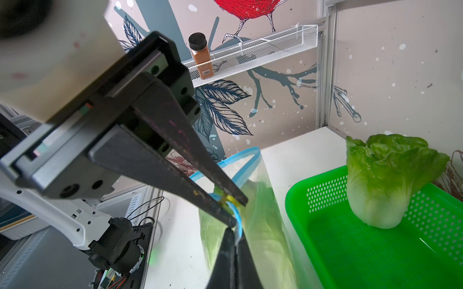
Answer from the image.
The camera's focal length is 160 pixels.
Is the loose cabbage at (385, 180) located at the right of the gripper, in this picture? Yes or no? yes
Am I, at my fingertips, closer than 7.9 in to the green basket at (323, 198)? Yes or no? no
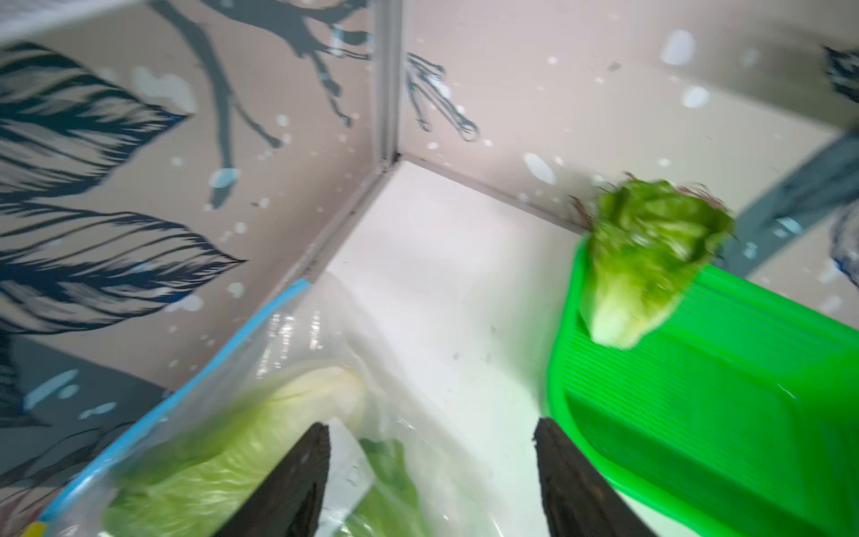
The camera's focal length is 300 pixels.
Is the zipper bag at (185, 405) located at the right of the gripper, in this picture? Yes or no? no
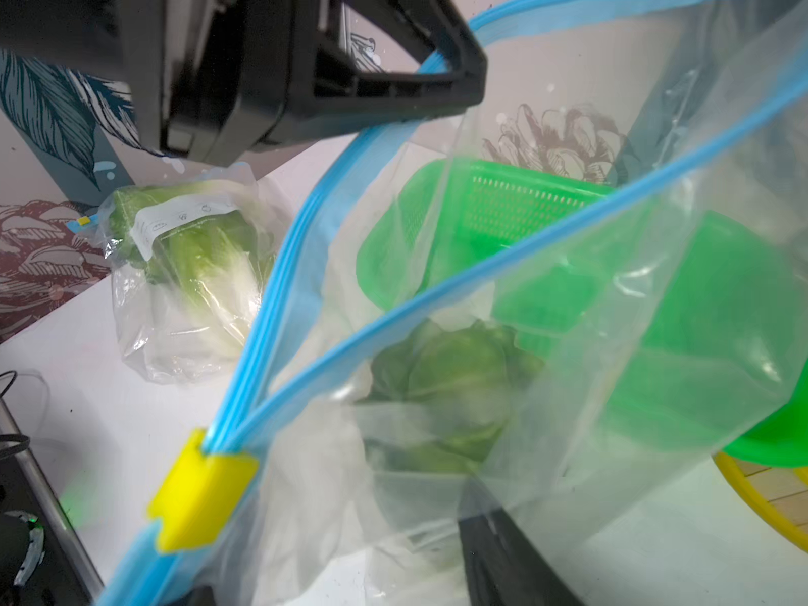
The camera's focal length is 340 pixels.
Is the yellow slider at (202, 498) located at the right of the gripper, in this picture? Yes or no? no
